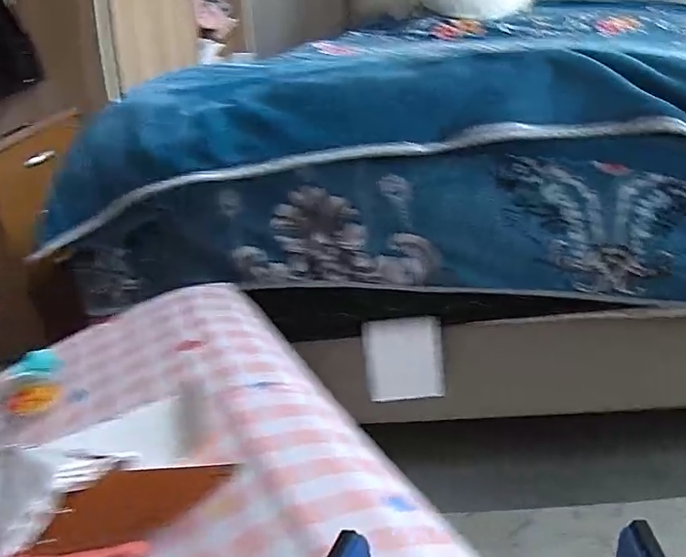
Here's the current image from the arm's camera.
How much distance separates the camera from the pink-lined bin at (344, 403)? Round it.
No pink-lined bin in view, so I can't say.
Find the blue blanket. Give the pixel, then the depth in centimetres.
(586, 174), 51 cm
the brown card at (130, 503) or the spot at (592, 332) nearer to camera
the brown card at (130, 503)
